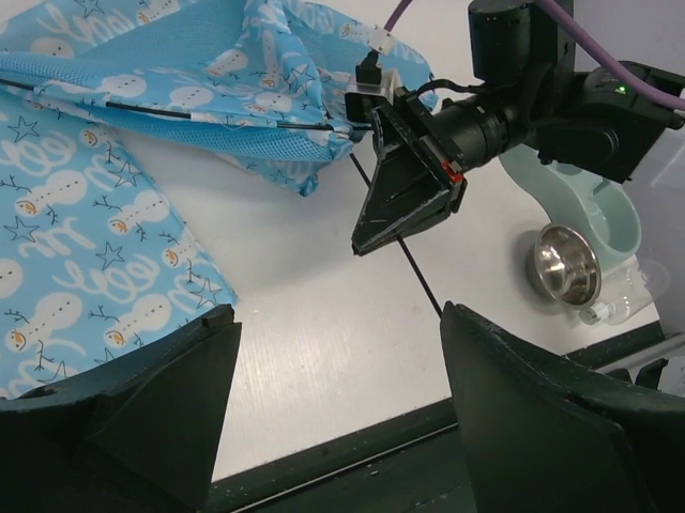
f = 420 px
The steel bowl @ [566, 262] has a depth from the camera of 63 cm.
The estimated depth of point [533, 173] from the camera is 65 cm.
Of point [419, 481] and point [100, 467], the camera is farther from point [419, 481].
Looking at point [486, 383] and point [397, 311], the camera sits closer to point [486, 383].
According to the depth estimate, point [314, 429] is 44 cm from the camera.
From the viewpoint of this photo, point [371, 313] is 51 cm away.
